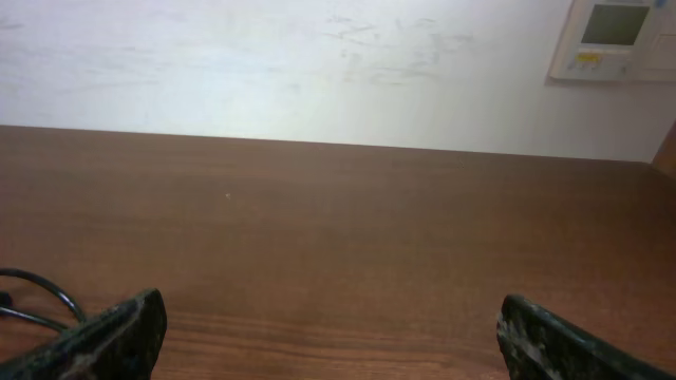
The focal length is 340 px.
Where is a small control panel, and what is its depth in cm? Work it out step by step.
Pixel: (615, 39)
Edge pixels: (561, 40), (649, 40)
Size in the image = 649 - 561 = 88 px
Real size ≈ 12.8 cm
Distance = focal length * real size / size in the image = 340 * 12.8 / 88 = 49.5 cm
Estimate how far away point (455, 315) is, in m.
0.30
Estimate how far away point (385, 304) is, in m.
0.31
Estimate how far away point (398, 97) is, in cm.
58.2
